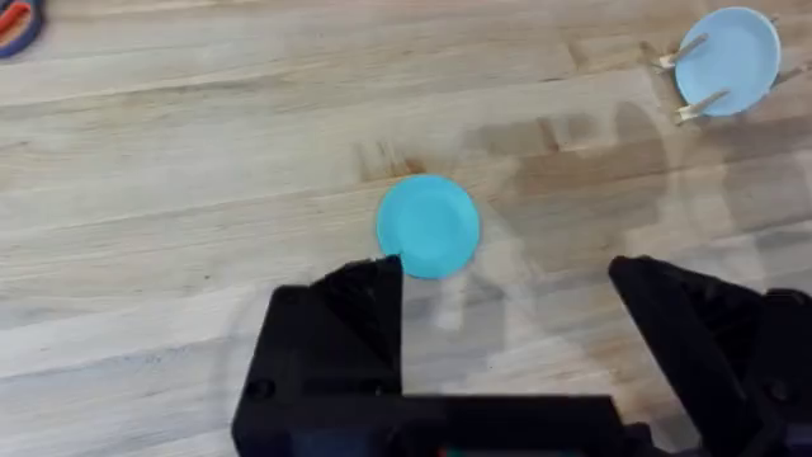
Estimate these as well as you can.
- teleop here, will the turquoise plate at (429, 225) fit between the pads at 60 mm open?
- no
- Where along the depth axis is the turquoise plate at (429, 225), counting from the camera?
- 512 mm
